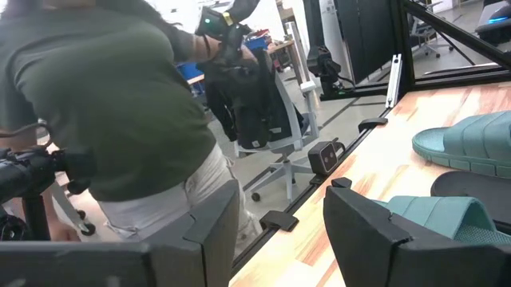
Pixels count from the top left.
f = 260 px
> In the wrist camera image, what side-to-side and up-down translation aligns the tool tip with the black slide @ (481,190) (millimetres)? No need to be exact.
right: 269 millimeters, down: 108 millimeters
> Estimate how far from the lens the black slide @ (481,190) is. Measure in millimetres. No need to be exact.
315 millimeters
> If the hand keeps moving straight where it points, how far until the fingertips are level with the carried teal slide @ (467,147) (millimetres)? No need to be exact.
224 millimeters
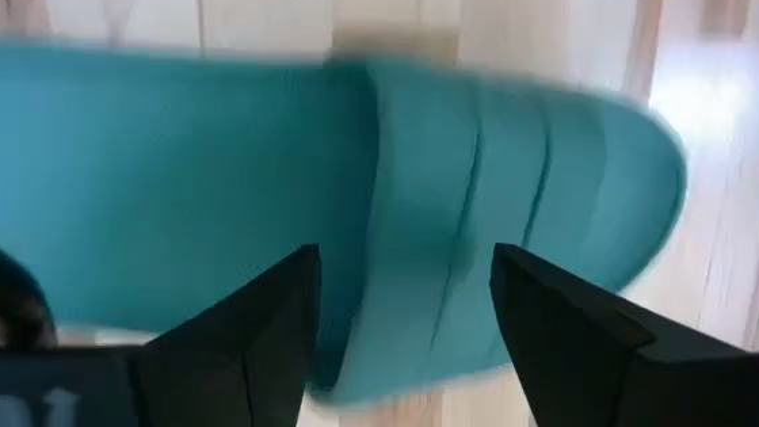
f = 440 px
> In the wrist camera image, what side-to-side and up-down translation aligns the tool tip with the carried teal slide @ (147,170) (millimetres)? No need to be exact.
left: 79 millimeters, up: 14 millimeters
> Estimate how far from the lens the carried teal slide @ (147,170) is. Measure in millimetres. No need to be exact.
134 millimeters
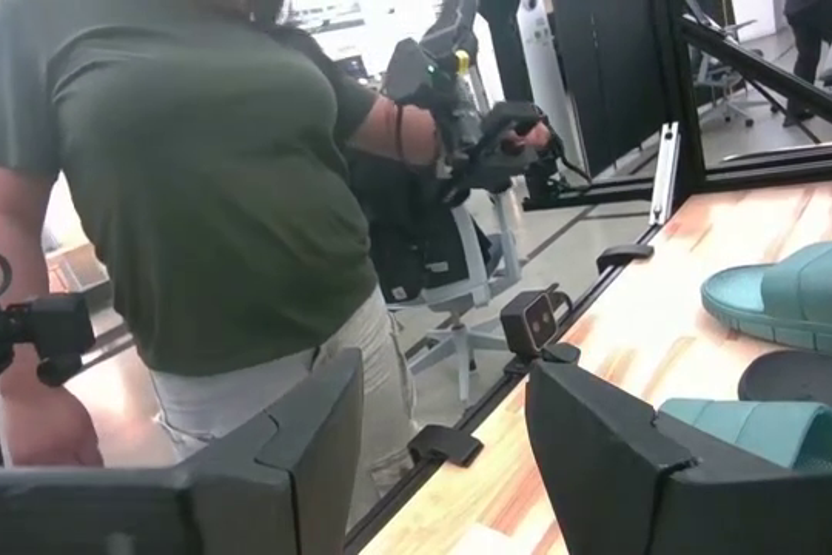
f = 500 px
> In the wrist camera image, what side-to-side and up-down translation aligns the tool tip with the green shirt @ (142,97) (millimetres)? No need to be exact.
left: 233 millimeters, up: 53 millimeters
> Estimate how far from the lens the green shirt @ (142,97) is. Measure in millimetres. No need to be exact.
435 millimeters
